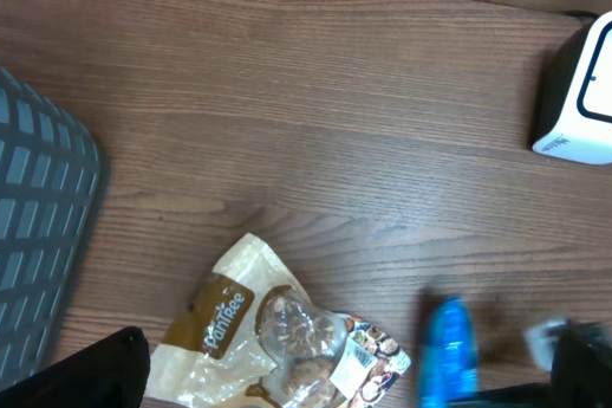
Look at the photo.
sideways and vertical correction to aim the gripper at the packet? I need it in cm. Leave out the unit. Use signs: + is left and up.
+8.2, -19.0
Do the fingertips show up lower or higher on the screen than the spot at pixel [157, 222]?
lower
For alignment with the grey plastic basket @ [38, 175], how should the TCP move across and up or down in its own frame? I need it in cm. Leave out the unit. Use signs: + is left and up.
+22.3, -2.4
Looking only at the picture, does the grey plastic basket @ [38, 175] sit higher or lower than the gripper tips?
higher
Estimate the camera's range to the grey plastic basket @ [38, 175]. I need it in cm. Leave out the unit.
27.6
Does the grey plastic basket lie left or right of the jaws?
left
